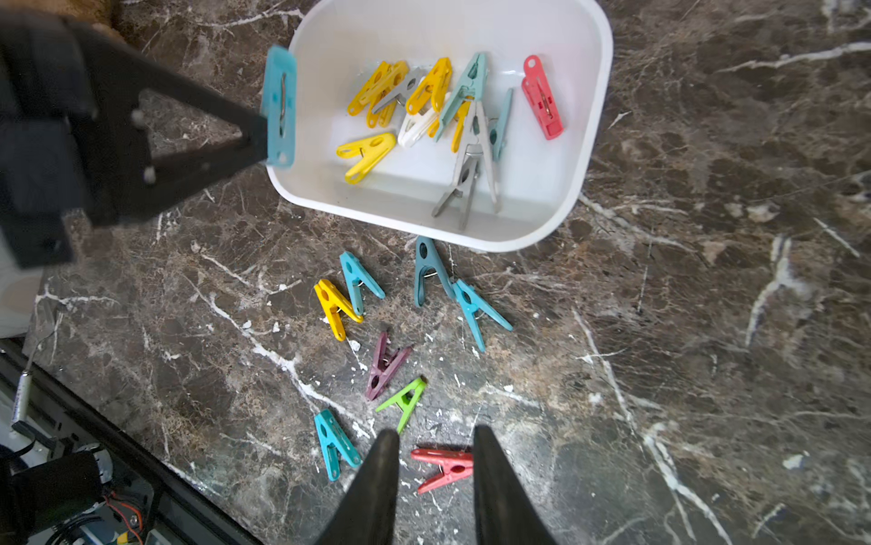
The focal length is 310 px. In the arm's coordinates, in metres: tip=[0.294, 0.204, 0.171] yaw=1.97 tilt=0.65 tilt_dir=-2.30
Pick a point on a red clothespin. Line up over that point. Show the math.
Red clothespin: at (536, 87)
Going straight down, the gripper lands at: (496, 361)
Gap right in the image ≈ 0.035 m
Gap up in the image ≈ 0.194 m
Image right, in the arm's axes = (cos(yaw), sin(yaw)) = (cos(1.97), sin(1.97)) = (-0.389, 0.921)
Image up, in the arm's axes = (-sin(yaw), cos(yaw)) = (-0.921, -0.389)
Move = gap right * image right + gap up * image up = 0.035 * (-0.389, 0.921) + 0.194 * (-0.921, -0.389) = (-0.192, -0.043) m
Target = tip + move = (0.294, 0.204) + (-0.192, -0.043) = (0.102, 0.161) m
Distance to move = sqrt((-0.192)^2 + (-0.043)^2) = 0.197 m
Lined up before moving (within 0.02 m)? 0.197 >= 0.02, so no
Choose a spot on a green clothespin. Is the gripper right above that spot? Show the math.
Green clothespin: at (403, 402)
Going straight down, the gripper lands at: (496, 361)
Gap right in the image ≈ -0.077 m
Gap up in the image ≈ -0.034 m
Image right, in the arm's axes = (cos(yaw), sin(yaw)) = (cos(1.97), sin(1.97)) = (-0.389, 0.921)
Image up, in the arm's axes = (-sin(yaw), cos(yaw)) = (-0.921, -0.389)
Move = gap right * image right + gap up * image up = -0.077 * (-0.389, 0.921) + (-0.034) * (-0.921, -0.389) = (0.061, -0.058) m
Target = tip + move = (0.294, 0.204) + (0.061, -0.058) = (0.355, 0.146) m
Distance to move = sqrt(0.061^2 + (-0.058)^2) = 0.084 m
Lined up (within 0.02 m)? 0.084 >= 0.02, so no
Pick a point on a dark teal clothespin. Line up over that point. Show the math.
Dark teal clothespin: at (358, 277)
Going straight down, the gripper lands at: (496, 361)
Gap right in the image ≈ -0.122 m
Gap up in the image ≈ 0.064 m
Image right, in the arm's axes = (cos(yaw), sin(yaw)) = (cos(1.97), sin(1.97)) = (-0.389, 0.921)
Image up, in the arm's axes = (-sin(yaw), cos(yaw)) = (-0.921, -0.389)
Move = gap right * image right + gap up * image up = -0.122 * (-0.389, 0.921) + 0.064 * (-0.921, -0.389) = (-0.011, -0.137) m
Target = tip + move = (0.294, 0.204) + (-0.011, -0.137) = (0.283, 0.067) m
Distance to move = sqrt((-0.011)^2 + (-0.137)^2) = 0.137 m
Lined up before moving (within 0.02 m)? 0.137 >= 0.02, so no
